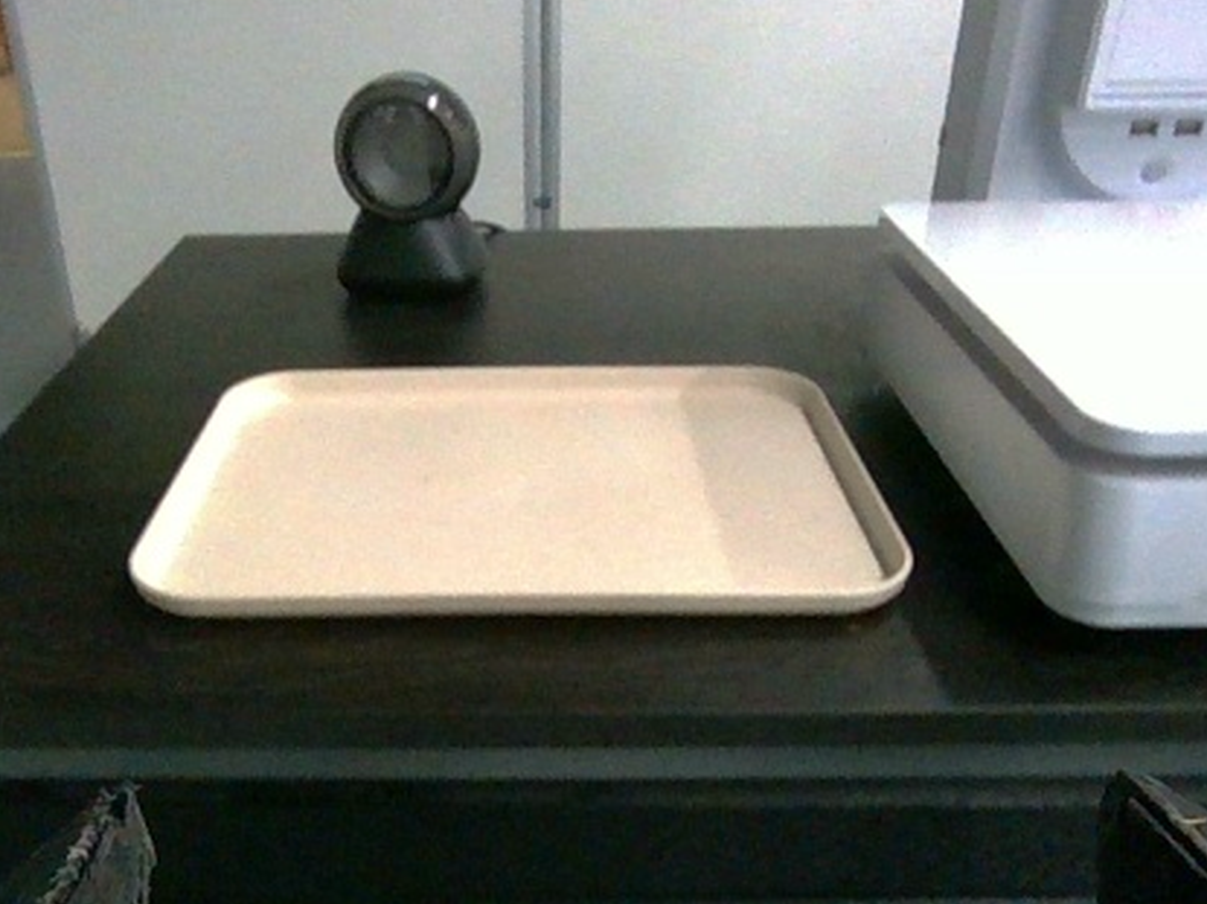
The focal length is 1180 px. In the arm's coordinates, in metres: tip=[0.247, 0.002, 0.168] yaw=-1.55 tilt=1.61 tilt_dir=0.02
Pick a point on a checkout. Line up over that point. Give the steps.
Checkout: at (138, 678)
Spot straight below the gripper: below the picture
Offset right in the picture: about -0.142 m
Offset up in the picture: about 0.269 m
Picture right, in the arm's axes = (cos(yaw), sin(yaw)) = (cos(-1.55), sin(-1.55)) = (0.021, -1.000)
Picture up, in the arm's axes = (-sin(yaw), cos(yaw)) = (1.000, 0.021)
Move = offset right * picture right + offset up * picture up = -0.142 * (0.021, -1.000) + 0.269 * (1.000, 0.021) = (0.266, 0.148) m
New position = tip + move = (0.247, 0.002) + (0.266, 0.148) = (0.513, 0.150) m
Distance to move = sqrt(0.266^2 + 0.148^2) = 0.304 m
Lined up before moving (within 0.02 m)? 0.304 >= 0.02, so no
